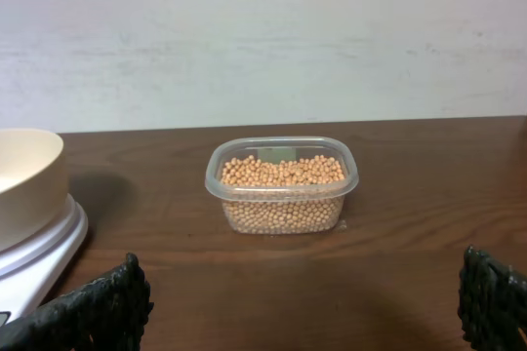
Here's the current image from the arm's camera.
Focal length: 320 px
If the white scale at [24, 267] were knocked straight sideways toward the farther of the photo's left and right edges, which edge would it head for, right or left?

Right

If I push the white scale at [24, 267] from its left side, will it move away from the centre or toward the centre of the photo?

Toward the centre

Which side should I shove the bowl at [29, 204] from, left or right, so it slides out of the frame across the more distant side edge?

Left

